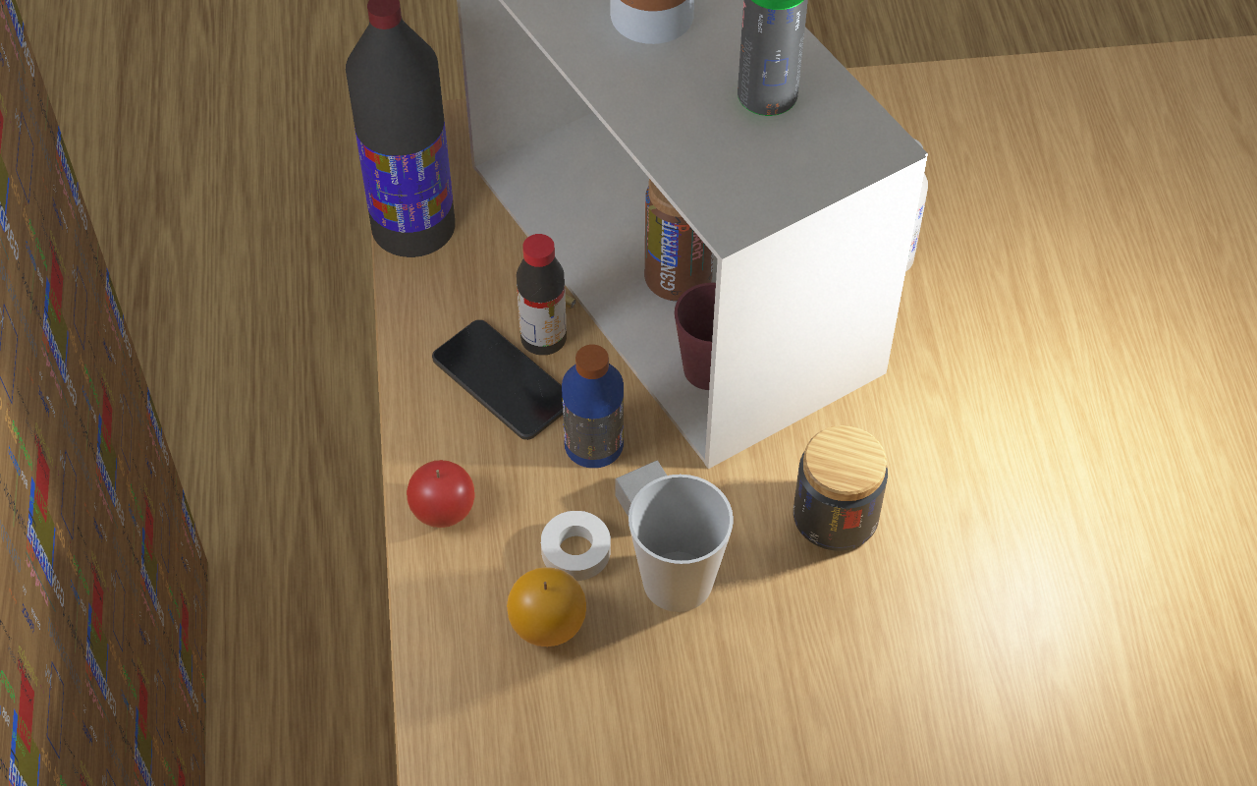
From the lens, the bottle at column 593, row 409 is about 5.9 ft away.
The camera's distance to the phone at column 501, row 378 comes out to 6.3 ft.
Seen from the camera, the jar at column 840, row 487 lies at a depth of 5.7 ft.
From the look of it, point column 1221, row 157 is 6.9 ft from the camera.
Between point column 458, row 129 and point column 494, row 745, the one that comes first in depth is point column 494, row 745.
